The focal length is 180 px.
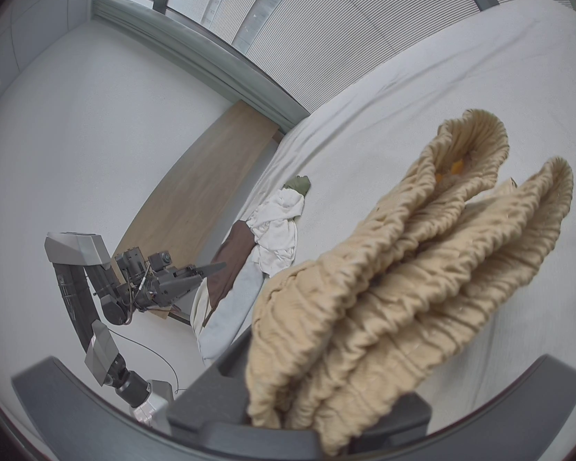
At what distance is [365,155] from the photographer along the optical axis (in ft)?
1.19

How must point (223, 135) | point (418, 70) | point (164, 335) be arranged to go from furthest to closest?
point (223, 135), point (164, 335), point (418, 70)

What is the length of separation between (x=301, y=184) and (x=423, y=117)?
349 millimetres

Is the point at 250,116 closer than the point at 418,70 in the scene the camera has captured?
No

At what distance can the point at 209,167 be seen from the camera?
3.330 feet

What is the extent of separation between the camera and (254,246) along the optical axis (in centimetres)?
52.7

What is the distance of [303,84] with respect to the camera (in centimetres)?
102.3

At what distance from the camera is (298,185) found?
20.03 inches

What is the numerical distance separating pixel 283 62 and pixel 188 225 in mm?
1225

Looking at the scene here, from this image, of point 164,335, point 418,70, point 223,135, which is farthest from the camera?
point 223,135

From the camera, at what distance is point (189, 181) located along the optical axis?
0.95 meters

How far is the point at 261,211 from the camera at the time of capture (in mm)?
568

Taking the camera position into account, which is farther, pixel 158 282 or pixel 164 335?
pixel 164 335

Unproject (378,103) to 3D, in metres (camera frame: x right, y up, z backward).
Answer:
(0.269, 0.376, -0.420)

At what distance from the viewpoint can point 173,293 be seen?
252mm

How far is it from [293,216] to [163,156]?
0.99 metres

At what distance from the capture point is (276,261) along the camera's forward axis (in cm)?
41.7

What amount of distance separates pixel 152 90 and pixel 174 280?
1429 mm

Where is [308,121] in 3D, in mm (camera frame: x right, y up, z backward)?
(124, 676, -1001)

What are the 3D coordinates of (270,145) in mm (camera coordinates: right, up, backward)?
(-136, 646, -1287)

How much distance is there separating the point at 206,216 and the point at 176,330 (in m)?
0.69

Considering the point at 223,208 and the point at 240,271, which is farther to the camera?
the point at 223,208

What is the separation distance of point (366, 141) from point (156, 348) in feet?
4.44
